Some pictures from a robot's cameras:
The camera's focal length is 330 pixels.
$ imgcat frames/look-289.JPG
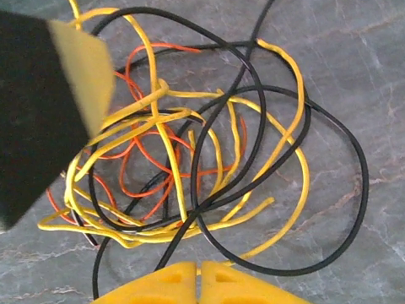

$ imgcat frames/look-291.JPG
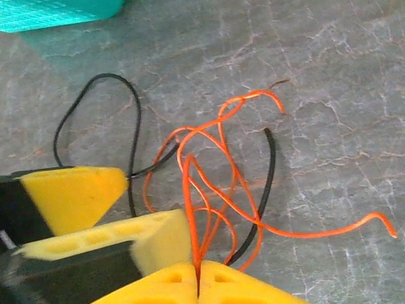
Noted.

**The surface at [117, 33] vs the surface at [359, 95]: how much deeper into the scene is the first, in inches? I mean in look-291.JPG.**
4.3

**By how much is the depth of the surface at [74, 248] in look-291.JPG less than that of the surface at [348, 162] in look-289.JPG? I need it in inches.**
3.0

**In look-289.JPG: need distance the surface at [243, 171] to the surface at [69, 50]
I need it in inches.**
4.9

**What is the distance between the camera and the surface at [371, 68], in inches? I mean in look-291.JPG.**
7.0

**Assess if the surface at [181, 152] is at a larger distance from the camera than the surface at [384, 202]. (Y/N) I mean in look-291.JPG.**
Y

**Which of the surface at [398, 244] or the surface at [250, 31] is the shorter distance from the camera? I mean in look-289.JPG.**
surface at [398, 244]

